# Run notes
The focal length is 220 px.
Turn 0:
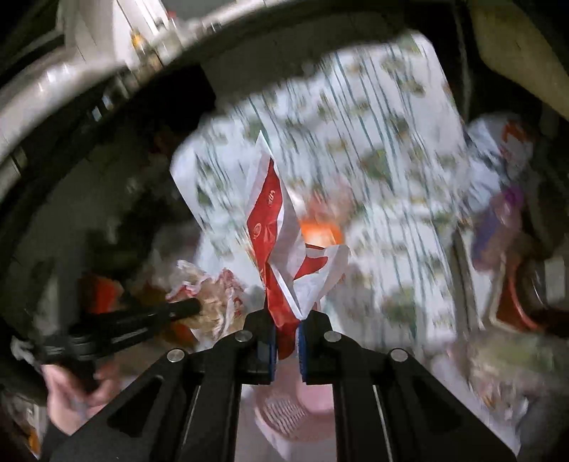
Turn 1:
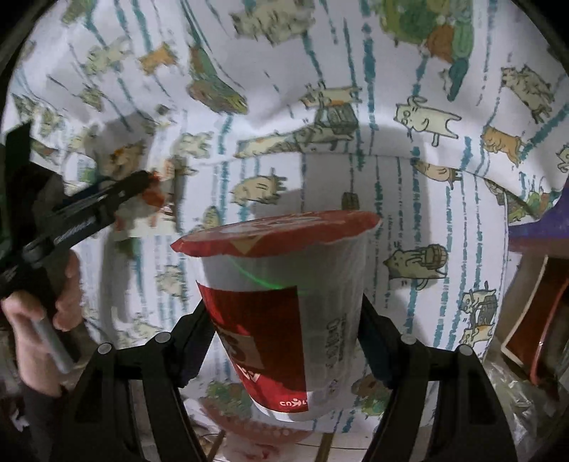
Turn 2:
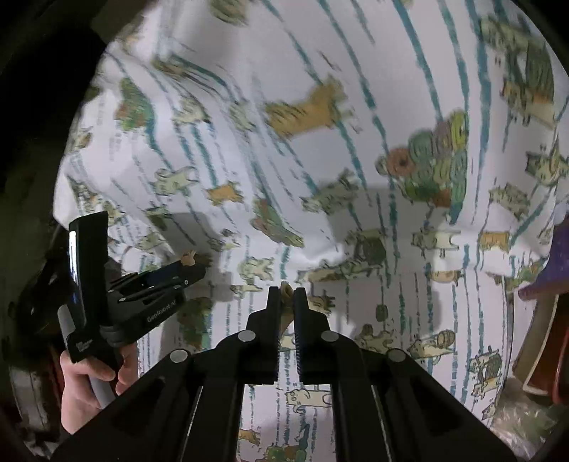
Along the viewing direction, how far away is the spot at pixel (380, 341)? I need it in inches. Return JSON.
{"estimate_in": 7.1}
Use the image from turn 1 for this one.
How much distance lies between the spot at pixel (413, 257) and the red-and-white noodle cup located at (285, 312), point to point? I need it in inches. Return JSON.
{"estimate_in": 4.9}
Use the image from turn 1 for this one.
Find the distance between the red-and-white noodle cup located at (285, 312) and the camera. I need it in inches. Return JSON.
{"estimate_in": 2.3}
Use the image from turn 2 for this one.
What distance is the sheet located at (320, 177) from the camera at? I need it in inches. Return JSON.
{"estimate_in": 5.0}
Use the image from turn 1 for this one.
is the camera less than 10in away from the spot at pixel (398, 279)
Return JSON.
{"estimate": true}
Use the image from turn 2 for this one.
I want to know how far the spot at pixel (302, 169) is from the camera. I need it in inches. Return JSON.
{"estimate_in": 4.8}
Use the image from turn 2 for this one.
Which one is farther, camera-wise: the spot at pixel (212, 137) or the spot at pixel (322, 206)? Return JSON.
{"estimate": "spot at pixel (212, 137)"}
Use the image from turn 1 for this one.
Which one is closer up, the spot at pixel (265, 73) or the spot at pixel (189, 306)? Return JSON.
{"estimate": "spot at pixel (265, 73)"}
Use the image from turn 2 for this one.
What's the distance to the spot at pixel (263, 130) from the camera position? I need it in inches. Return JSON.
{"estimate_in": 4.3}
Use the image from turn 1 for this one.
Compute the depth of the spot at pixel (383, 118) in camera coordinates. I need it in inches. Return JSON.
{"estimate_in": 5.0}
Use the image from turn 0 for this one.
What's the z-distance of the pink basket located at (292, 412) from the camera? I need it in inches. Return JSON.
{"estimate_in": 16.1}
